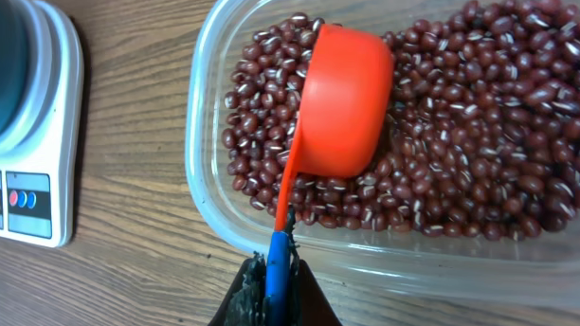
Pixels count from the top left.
sensor-to-spot at (516, 153) distance:
116 millimeters
larger camera distance the spot at (62, 255) or the spot at (367, 84):
The spot at (62, 255)
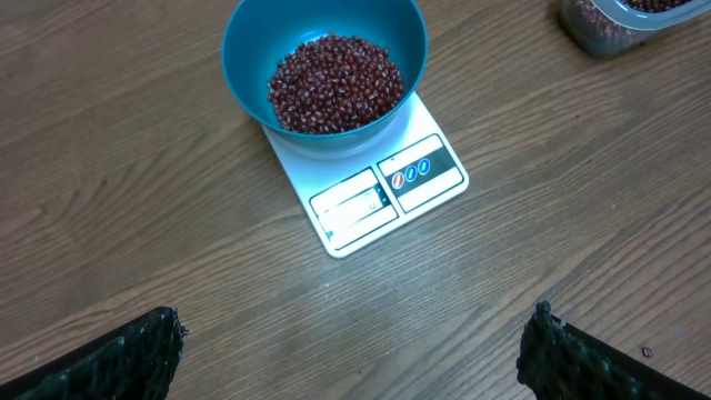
sensor-to-spot at (677, 49) distance:
397 millimeters
larger camera distance the spot at (513, 381) or the spot at (251, 157):
The spot at (251, 157)
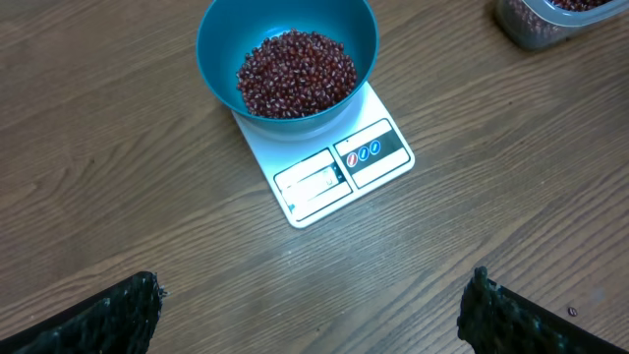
sensor-to-spot at (229, 271) distance:
336 millimeters
larger camera distance the spot at (543, 64) or the spot at (139, 320):
The spot at (543, 64)
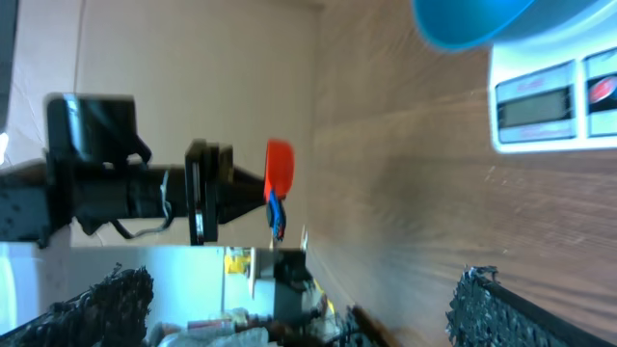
sensor-to-spot at (582, 77) distance:
217 millimeters
larger camera distance the spot at (281, 82) or the spot at (335, 208):
The spot at (281, 82)
